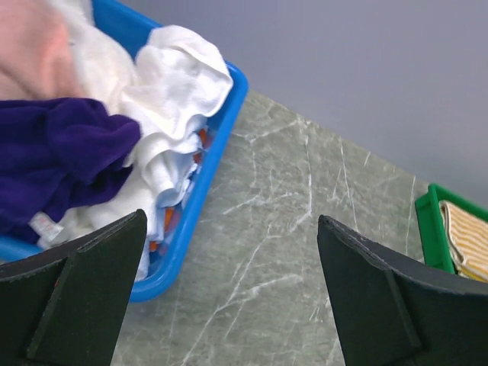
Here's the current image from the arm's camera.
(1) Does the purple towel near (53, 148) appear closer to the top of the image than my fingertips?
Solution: yes
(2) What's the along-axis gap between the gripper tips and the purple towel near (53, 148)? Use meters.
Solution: 0.111
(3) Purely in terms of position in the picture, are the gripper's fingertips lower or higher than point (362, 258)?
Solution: higher
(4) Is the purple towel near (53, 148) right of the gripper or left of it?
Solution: left
